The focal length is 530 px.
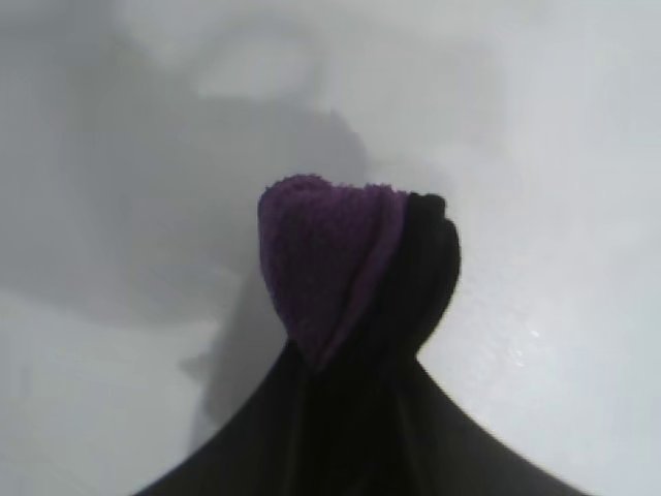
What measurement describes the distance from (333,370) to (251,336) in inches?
2.64

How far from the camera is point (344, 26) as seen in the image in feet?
0.500

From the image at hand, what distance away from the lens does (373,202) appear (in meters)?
0.108

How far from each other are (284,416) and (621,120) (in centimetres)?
13.9

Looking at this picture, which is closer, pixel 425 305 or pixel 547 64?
pixel 425 305

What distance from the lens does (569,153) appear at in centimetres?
16.2

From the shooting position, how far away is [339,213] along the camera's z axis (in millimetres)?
106

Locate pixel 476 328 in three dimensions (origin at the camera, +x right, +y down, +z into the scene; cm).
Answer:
(4.5, 2.9, 16.7)

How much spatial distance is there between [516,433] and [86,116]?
0.164 meters

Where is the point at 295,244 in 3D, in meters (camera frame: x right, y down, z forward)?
(-0.008, 0.002, 0.107)

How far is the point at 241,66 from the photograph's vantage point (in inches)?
5.98

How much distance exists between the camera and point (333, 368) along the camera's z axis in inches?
4.01

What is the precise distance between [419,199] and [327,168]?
0.052 metres

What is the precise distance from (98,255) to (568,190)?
0.467 feet

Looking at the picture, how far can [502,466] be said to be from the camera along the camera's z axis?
6.9cm

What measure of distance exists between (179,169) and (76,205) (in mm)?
31

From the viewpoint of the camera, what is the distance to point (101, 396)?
0.534 feet

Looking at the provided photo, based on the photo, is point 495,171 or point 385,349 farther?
point 495,171

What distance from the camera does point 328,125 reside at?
0.156 m

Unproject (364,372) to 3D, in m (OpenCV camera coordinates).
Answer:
(0.006, 0.026, 0.102)

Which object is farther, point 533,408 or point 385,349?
point 533,408
